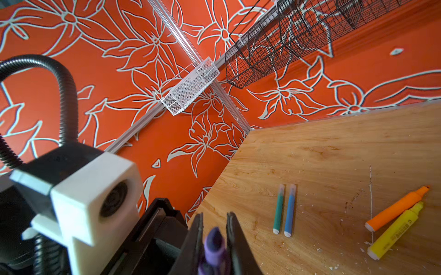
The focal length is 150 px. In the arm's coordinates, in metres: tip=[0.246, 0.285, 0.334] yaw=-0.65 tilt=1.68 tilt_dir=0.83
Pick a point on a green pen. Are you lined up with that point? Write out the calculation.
Green pen: pixel (278, 209)
Going straight down, the gripper lands at: (213, 221)
Offset right in the picture ≈ -0.020 m, ignoring height (the point only appears right of the landing spot because of the viewpoint)
Offset up in the picture ≈ 0.262 m
Picture right, in the arm's axes = (cos(yaw), sin(yaw)) = (cos(-0.65), sin(-0.65)) = (0.796, -0.605)
Picture up, in the arm's axes = (-sin(yaw), cos(yaw)) = (0.605, 0.796)
Move = offset right × picture right + offset up × picture up = -0.020 × (0.796, -0.605) + 0.262 × (0.605, 0.796) = (0.143, 0.221) m
Goal = tip + move = (0.246, 0.285) + (0.143, 0.221) = (0.389, 0.506) m
Length of the move = √(0.143² + 0.221²) = 0.263 m
Lined up (within 0.02 m)? 0.263 ≥ 0.02, so no
